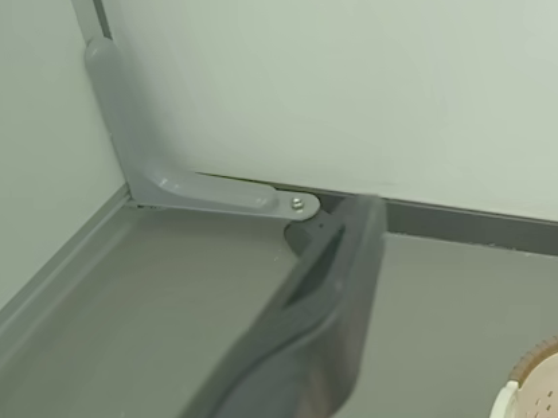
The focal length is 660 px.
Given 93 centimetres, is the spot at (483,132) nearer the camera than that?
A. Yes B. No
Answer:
A
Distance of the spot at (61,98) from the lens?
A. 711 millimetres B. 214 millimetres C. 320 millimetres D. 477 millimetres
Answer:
A
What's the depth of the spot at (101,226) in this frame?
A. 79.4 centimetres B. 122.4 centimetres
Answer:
A
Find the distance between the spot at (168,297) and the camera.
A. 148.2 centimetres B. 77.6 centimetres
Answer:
B
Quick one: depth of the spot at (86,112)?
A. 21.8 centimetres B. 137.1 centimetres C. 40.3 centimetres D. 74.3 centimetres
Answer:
D
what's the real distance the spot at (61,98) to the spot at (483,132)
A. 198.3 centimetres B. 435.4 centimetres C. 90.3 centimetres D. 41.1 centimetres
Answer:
D
